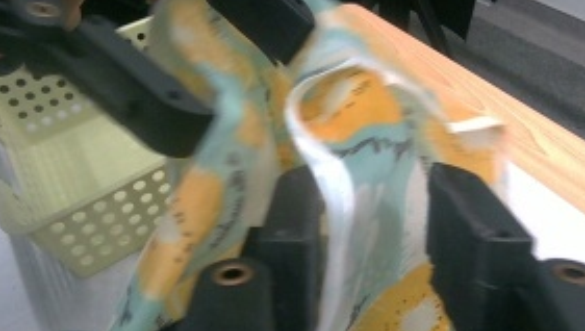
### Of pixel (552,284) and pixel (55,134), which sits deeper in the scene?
pixel (55,134)

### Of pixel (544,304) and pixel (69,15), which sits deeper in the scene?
pixel (69,15)

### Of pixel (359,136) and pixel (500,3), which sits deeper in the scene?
pixel (500,3)

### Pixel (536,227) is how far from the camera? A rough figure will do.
roughly 0.34m

